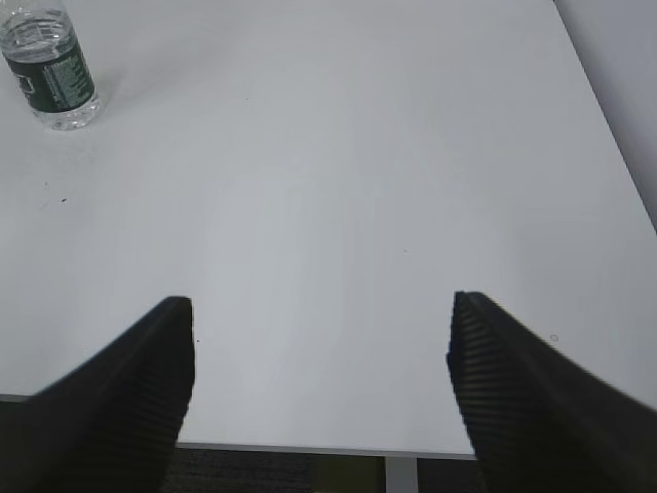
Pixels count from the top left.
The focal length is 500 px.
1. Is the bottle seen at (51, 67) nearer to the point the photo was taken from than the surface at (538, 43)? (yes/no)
Yes
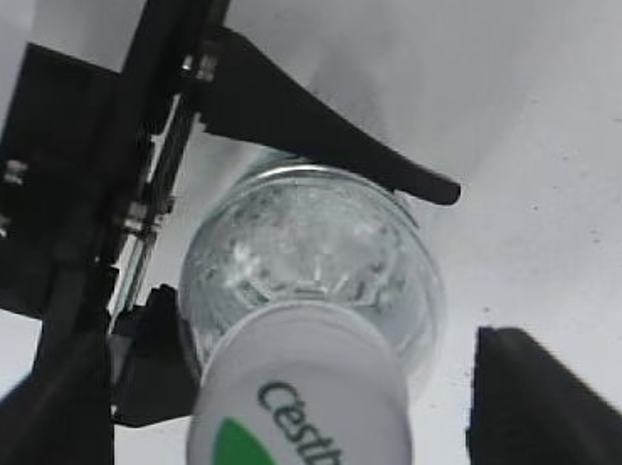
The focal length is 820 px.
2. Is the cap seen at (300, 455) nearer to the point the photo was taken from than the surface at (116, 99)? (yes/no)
Yes
